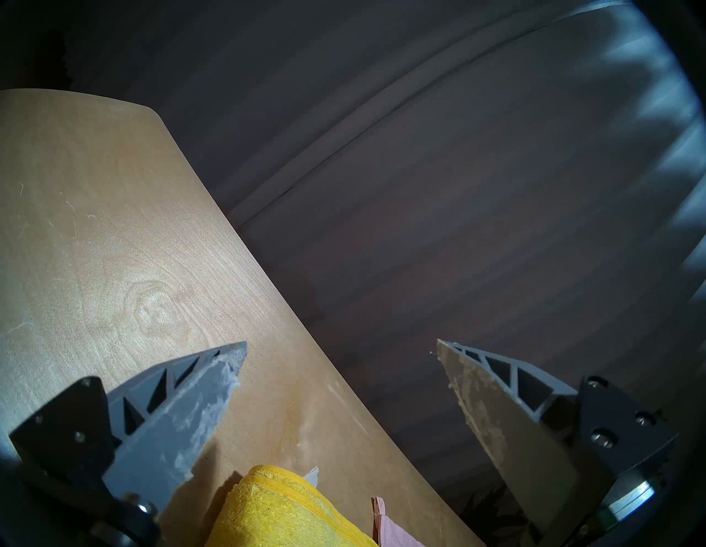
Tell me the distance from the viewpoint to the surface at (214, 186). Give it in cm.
91.3 cm
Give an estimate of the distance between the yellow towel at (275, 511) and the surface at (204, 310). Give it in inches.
7.4 in
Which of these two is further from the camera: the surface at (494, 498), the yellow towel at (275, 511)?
the surface at (494, 498)
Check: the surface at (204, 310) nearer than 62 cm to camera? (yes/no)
yes
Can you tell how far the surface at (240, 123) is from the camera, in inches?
33.2 in
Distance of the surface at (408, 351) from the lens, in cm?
97.8 cm
